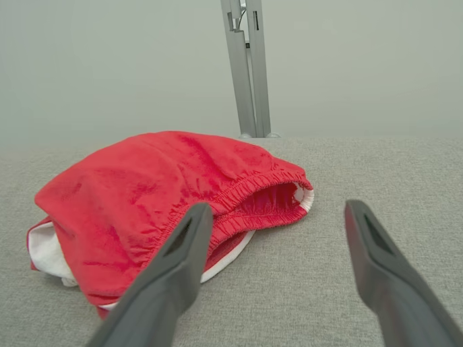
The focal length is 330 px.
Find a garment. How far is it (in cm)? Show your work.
Pixel: (151, 205)
Endpoints: (29, 258), (295, 165)
Apparent size = sqrt((295 - 29)^2 + (258 - 165)^2) = 282 px
Real size: about 22.4 cm
Depth = focal length * real size / apparent size = 330 * 22.4 / 282 = 26.2 cm
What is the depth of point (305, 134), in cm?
77.7
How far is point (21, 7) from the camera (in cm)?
70.8
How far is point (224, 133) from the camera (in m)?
0.81
